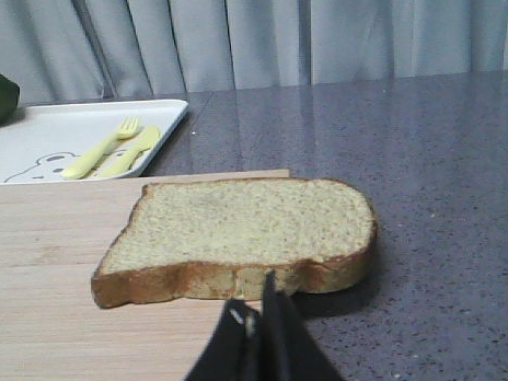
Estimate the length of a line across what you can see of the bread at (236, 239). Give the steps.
Actual span: about 14.0 cm
Opposite edges: (110, 246), (375, 232)
Span in the image = sqrt((375 - 110)^2 + (246 - 232)^2) = 265 px
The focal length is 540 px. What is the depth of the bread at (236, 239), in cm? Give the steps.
Distance from the camera = focal length * actual span / span in the image = 540 * 14.0 / 265 = 28.5 cm
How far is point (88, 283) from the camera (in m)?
0.29
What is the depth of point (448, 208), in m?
0.36
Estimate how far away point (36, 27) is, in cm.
76.5
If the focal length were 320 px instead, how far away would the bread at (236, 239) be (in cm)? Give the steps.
Distance from the camera = focal length * actual span / span in the image = 320 * 14.0 / 265 = 16.9 cm
